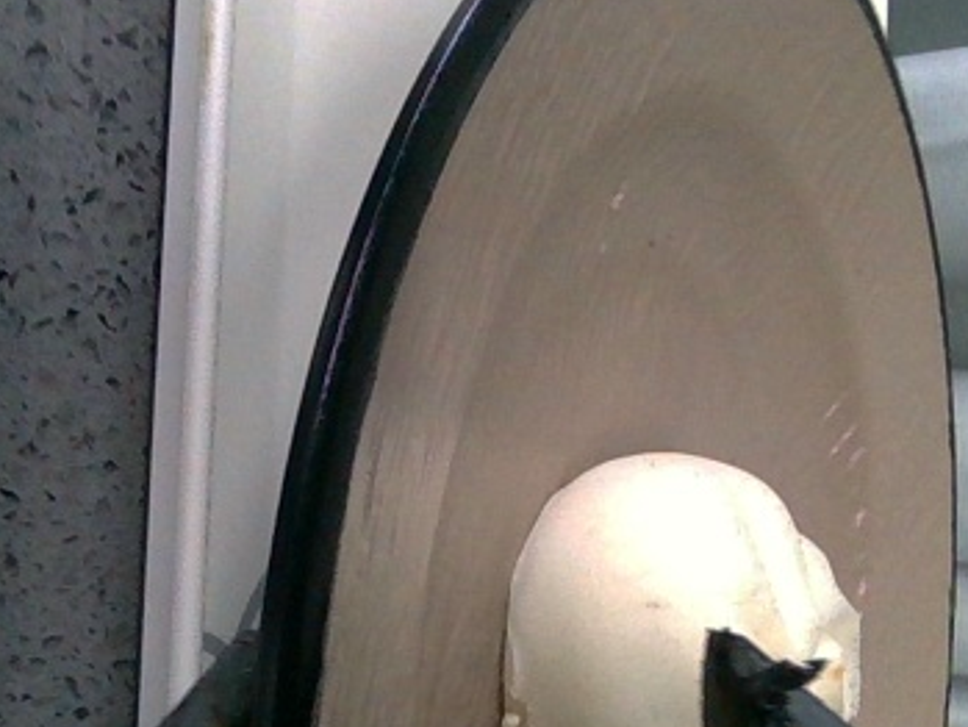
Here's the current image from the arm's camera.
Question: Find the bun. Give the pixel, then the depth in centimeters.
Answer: <647, 628>, 13.2 cm

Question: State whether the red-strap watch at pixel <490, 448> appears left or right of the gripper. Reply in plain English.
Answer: I can't see the red-strap watch here.

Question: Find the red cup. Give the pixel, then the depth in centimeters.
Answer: I don't see any red cup in this image.

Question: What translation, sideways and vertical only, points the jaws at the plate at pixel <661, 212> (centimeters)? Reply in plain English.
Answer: 3.4 cm right and 1.3 cm up.

